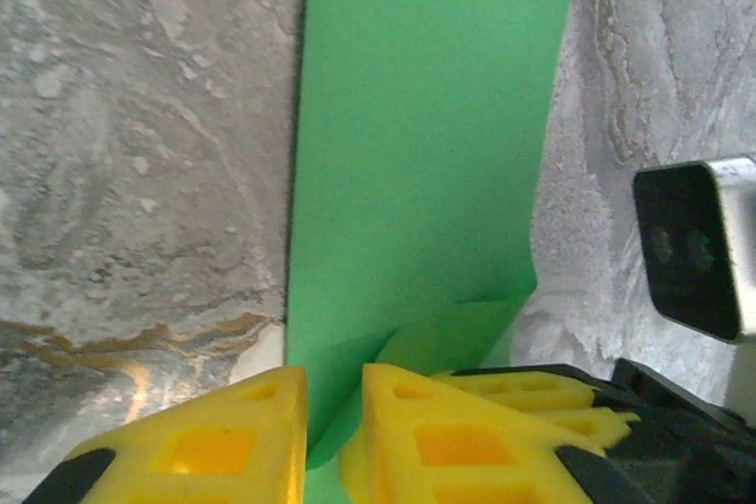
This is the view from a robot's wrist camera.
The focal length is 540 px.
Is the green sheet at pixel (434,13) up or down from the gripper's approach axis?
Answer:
Up
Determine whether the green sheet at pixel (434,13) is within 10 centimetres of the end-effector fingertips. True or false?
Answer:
True
